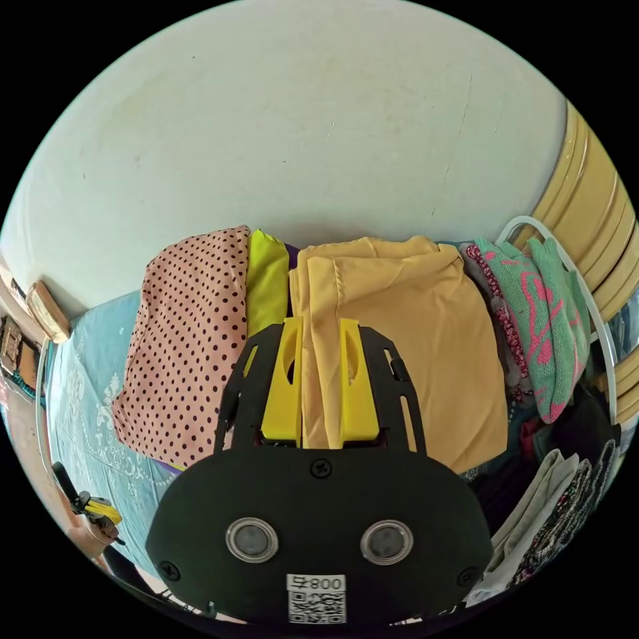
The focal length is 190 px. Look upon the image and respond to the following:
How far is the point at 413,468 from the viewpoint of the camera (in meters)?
0.04

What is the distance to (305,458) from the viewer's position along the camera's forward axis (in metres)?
0.05

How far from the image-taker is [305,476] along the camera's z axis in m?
0.04

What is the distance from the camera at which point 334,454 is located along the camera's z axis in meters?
0.05

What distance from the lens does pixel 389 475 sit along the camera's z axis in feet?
0.14

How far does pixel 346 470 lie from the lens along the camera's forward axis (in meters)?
0.04
